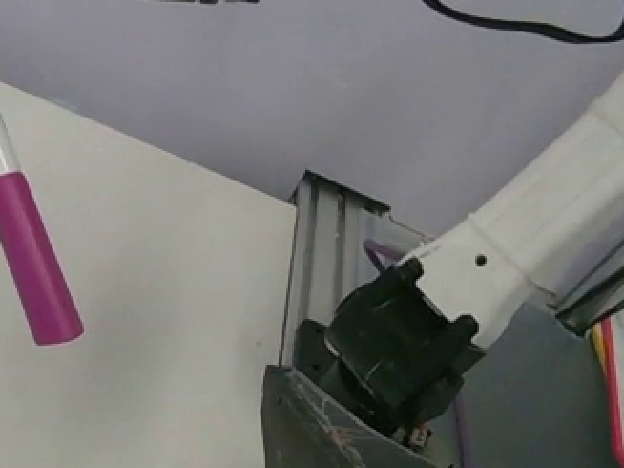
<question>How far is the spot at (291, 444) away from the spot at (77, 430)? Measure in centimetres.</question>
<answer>Somewhere around 43 centimetres.</answer>
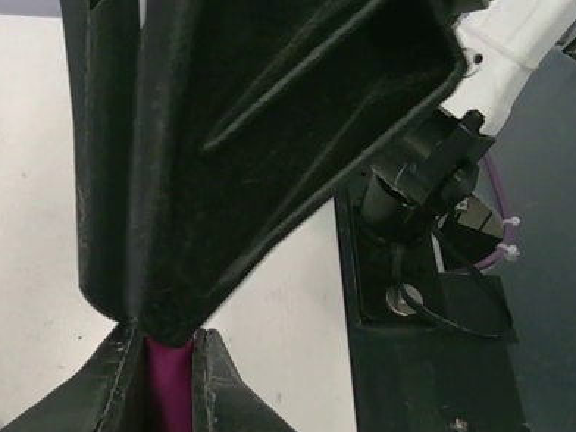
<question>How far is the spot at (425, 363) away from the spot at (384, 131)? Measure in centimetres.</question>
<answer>Somewhere around 41 centimetres.</answer>
